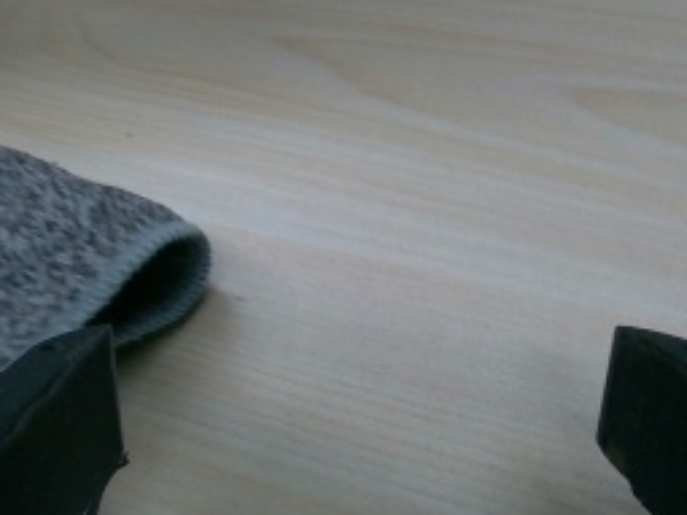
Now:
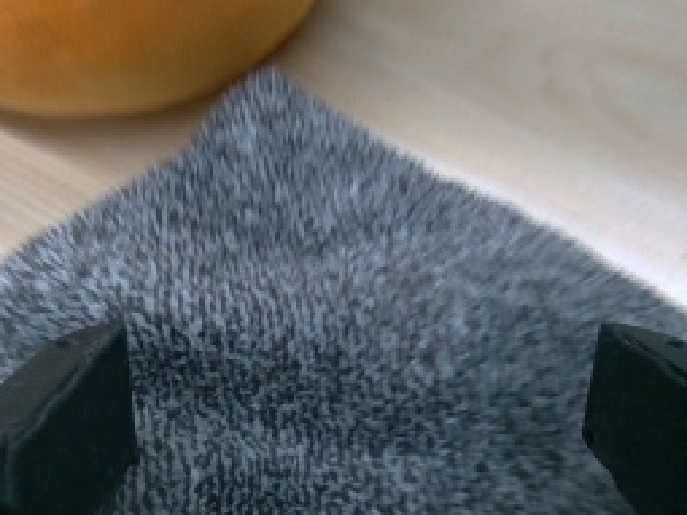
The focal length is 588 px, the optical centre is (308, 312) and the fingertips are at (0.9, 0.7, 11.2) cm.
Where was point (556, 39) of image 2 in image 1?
[54, 1]
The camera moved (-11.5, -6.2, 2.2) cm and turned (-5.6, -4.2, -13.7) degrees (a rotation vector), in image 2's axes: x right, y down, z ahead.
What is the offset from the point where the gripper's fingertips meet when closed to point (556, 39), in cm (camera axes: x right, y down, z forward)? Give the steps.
In image 1: (54, 1)
Lens distortion: small
Without the rotation = (54, 1) rotated by (5.6, 4.2, 13.7) degrees = (179, -117)
Disparity in x = 179 − 556 = -377 px
Pixels from centre = 179 − 308 = -129 px
Depth = (focal length × move right − pixels from centre × move ahead) / disparity = (588 × (-11.5) − (-129) × 2.2) / (-377) = (-6762 − (-283.8)) / (-377) = -6478.2 / (-377) = 17.2 cm
Right of the camera = (x − centre x) × depth / focal length = (556 − 308) × 17.2 / 588 = 7.3 cm
Down from the camera = (y − centre y) × depth / focal length = (39 − 312) × 17.2 / 588 = -8.0 cm
Offset = (right, down, depth) − fingertips = (7.3, -8.0, 17.2) − (0.9, 0.7, 11.2) = (6.4, -8.7, 6.0) cm
Would closing now pinch that exact spot? no
